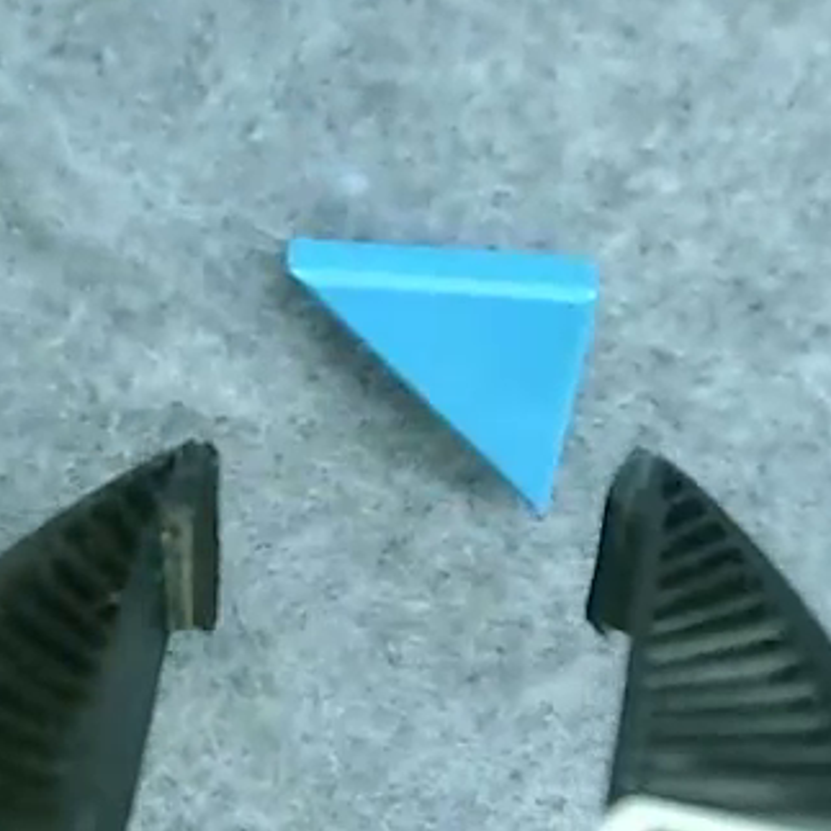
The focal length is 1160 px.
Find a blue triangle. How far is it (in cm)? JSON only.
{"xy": [484, 330], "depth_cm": 13.4}
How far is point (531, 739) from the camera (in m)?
0.163
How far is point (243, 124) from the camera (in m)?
0.136
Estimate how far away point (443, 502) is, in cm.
15.2
